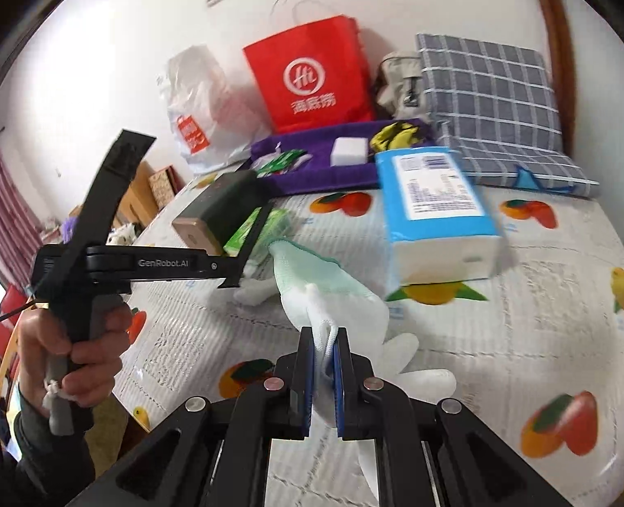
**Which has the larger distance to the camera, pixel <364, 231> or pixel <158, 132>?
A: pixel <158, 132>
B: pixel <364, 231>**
A

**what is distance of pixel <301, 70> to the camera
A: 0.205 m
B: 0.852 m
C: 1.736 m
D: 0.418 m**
D

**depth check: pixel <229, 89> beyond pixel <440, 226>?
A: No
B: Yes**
B

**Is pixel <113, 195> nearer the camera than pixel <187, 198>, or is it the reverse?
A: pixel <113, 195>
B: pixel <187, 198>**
A

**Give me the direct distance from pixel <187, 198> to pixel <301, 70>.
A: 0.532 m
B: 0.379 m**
B

